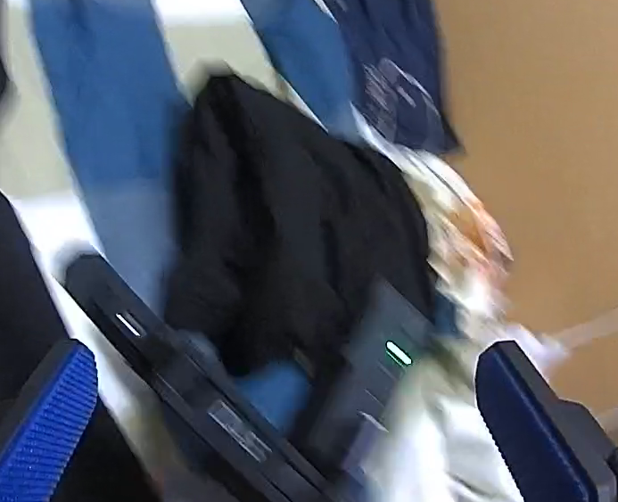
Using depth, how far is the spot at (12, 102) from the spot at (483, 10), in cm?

86.1 centimetres

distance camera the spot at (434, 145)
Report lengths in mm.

852 millimetres

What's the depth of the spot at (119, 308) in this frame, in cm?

20.3 centimetres

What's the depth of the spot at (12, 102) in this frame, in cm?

26.3 centimetres

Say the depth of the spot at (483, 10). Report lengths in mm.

884 millimetres

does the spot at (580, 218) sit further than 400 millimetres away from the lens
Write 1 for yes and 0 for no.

1

